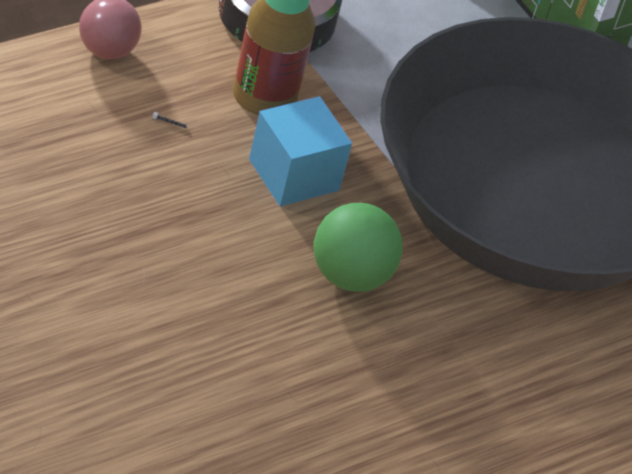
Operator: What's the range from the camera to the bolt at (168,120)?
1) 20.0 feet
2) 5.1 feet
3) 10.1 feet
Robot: 2)
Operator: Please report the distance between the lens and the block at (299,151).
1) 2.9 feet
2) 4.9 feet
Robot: 2)
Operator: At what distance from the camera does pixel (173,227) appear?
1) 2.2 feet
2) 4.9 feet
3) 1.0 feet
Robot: 2)
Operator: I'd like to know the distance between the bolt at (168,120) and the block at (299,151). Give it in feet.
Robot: 0.4 feet.
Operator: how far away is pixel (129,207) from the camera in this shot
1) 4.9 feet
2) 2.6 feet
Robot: 1)
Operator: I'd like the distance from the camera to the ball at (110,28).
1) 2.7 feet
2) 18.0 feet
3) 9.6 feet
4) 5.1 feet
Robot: 4)
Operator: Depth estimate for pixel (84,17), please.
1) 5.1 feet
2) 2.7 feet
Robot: 1)
